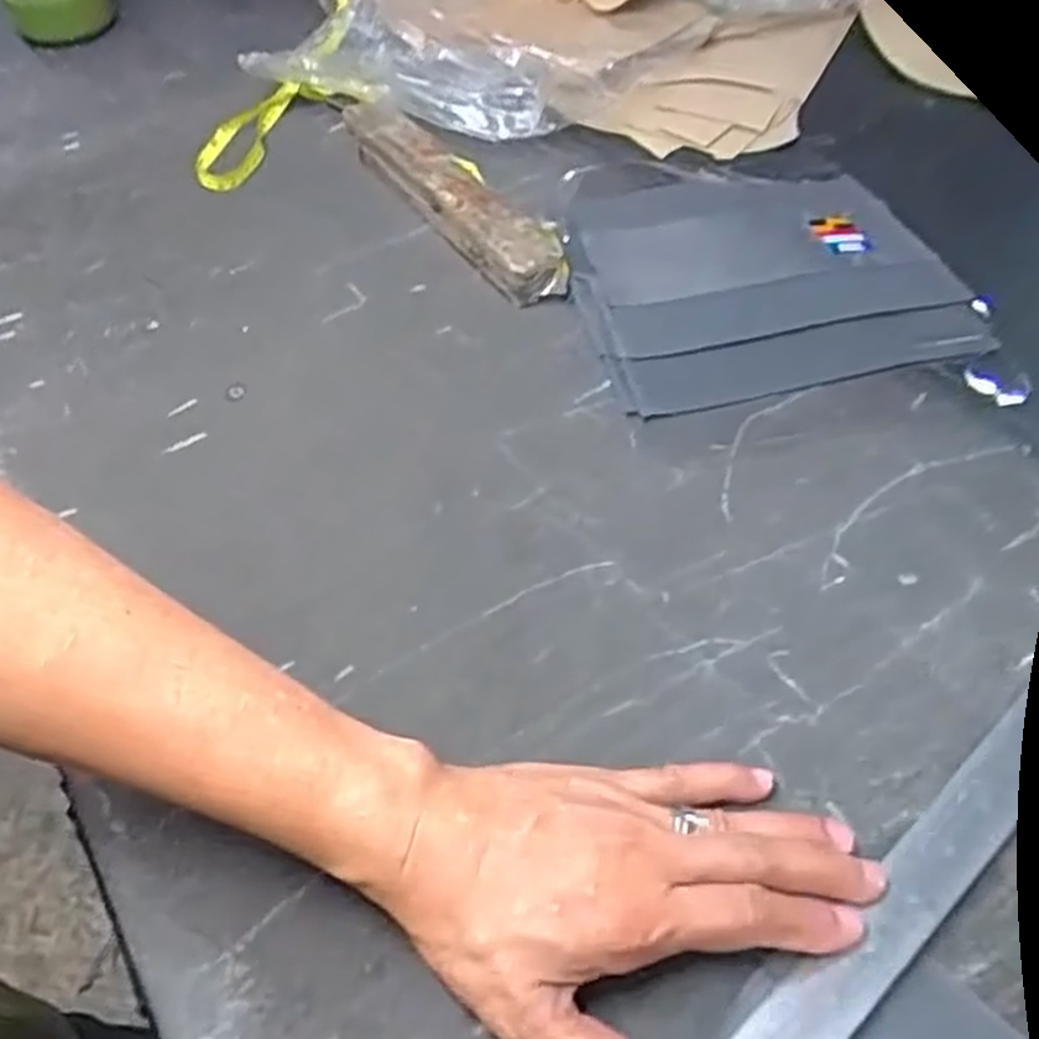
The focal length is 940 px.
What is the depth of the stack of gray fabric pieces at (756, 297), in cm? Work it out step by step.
Edges: (588, 329), (940, 260)
True size ≈ 22.8 cm
Apparent size = √((940 - 588)² + (329 - 260)²) = 359 px
Depth = focal length × true size / apparent size = 940 × 22.8 / 359 = 59.7 cm
